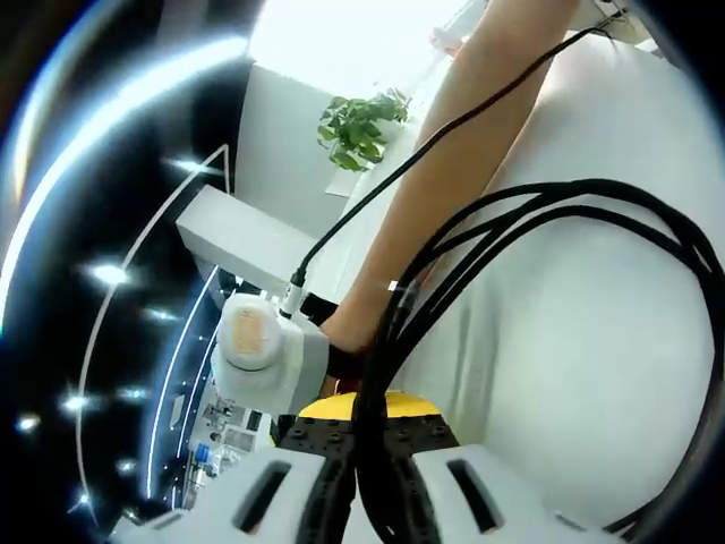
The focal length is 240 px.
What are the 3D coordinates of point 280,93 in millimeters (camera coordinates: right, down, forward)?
(-1039, -2097, 2000)

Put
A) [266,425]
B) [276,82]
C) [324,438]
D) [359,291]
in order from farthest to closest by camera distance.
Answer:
[276,82], [266,425], [359,291], [324,438]

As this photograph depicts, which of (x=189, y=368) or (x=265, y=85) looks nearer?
(x=265, y=85)

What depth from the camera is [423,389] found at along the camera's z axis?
0.443 ft

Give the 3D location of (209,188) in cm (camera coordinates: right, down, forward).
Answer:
(-223.3, -120.9, 258.3)

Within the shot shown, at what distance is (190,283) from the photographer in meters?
3.624

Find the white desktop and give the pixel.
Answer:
(566, 373)

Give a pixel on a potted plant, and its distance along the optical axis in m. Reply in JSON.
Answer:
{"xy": [363, 122], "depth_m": 0.752}

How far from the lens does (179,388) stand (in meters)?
3.777

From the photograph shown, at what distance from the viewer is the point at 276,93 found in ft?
6.576

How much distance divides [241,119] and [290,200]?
152.5 centimetres

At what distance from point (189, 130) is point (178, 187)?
0.687 meters

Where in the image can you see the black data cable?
(636, 215)

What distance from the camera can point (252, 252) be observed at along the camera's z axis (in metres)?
2.608

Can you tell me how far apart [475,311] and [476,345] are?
21 mm

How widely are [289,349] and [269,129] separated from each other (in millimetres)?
3285

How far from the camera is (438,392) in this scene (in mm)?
122

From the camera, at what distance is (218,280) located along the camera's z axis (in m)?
4.679

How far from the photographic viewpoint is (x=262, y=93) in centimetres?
200.7

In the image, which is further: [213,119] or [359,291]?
[213,119]
